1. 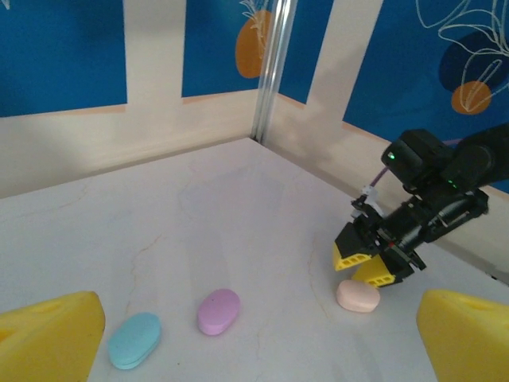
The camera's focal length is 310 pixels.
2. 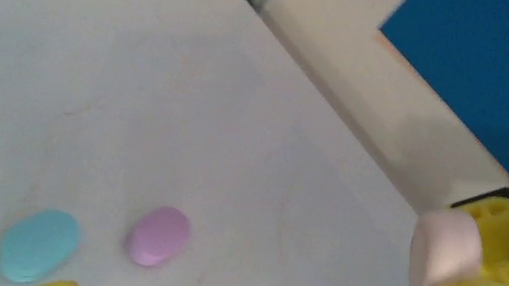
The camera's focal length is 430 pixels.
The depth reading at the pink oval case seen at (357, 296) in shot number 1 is 433 mm.
